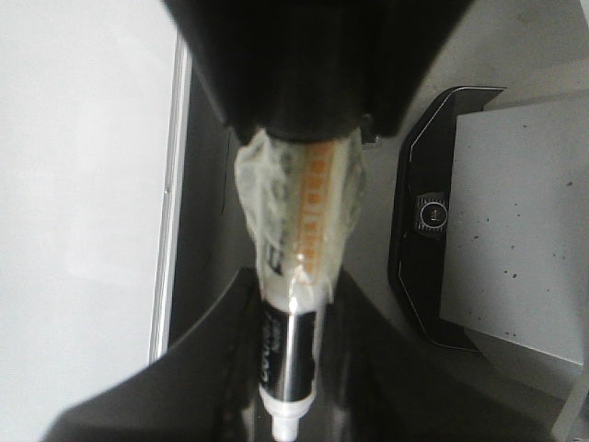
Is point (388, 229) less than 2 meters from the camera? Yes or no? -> Yes
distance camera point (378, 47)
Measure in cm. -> 6.4 centimeters
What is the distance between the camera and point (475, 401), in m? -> 0.064 meters
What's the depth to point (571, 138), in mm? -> 524 millimeters
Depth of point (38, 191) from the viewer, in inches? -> 12.6 inches
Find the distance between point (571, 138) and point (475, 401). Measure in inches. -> 21.8 inches
